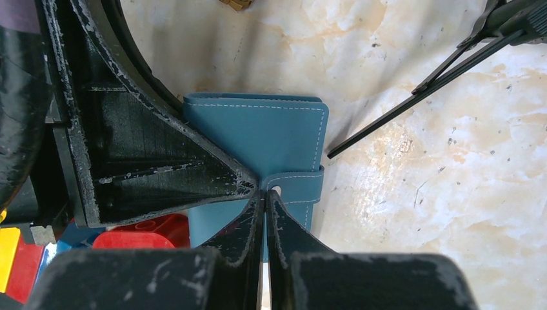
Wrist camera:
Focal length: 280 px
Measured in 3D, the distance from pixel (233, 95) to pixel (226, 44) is 5.2 centimeters.
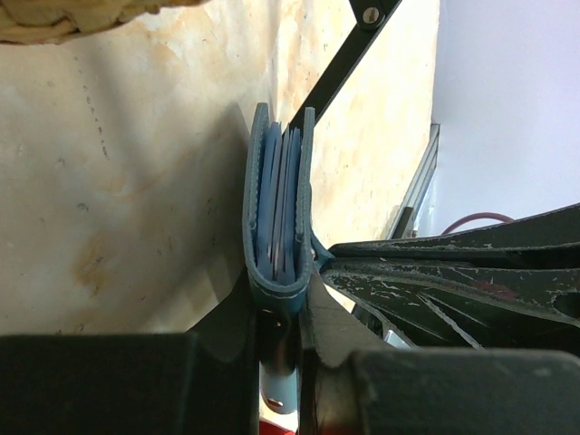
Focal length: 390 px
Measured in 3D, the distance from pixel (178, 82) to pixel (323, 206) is 13.8 centimeters.
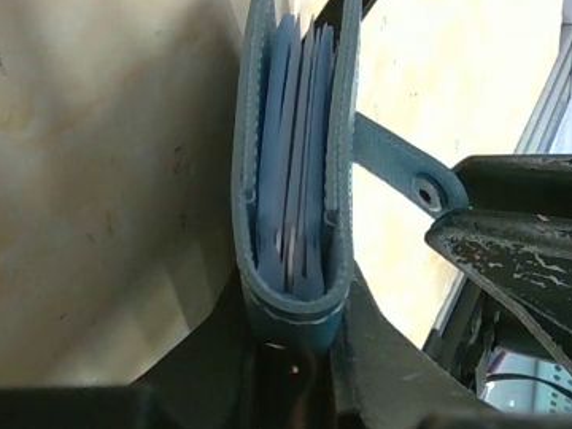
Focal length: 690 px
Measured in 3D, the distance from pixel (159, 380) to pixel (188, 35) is 7.5 centimeters.
